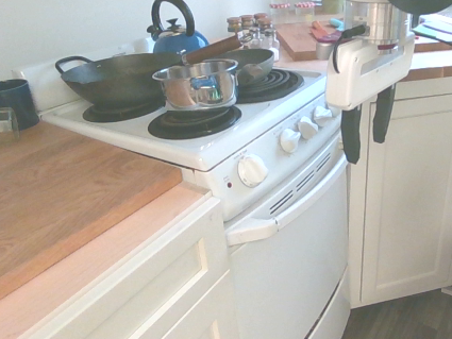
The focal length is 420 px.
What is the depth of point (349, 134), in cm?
58.7
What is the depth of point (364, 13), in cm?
52.9
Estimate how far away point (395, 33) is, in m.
0.536
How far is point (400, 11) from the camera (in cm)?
52.7
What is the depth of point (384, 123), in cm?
65.5
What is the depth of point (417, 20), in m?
0.600
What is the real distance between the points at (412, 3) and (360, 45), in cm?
10.4
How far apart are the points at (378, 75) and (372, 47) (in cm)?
4.9
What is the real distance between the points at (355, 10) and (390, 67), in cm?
11.1
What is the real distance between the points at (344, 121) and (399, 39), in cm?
14.0
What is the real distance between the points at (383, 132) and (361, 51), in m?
0.189
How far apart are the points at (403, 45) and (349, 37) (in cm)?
14.3
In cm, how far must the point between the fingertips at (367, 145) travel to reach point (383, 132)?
4.1
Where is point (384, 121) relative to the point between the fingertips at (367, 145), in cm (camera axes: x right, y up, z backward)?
3.0, 3.5, -1.5
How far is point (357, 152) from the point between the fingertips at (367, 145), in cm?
5.2
